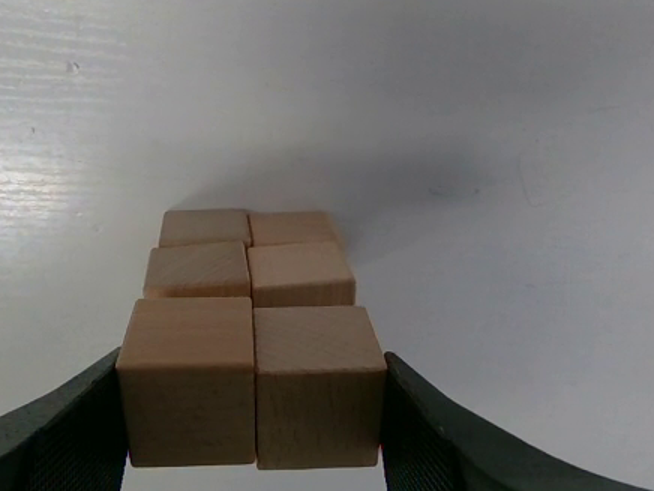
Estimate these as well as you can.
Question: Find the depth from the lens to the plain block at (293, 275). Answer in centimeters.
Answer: 17.0 cm

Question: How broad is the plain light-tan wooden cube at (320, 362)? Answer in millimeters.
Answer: 28 mm

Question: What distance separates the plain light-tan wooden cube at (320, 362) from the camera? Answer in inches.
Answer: 5.2 in

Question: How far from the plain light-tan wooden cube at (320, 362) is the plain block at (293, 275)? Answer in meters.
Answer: 0.043 m

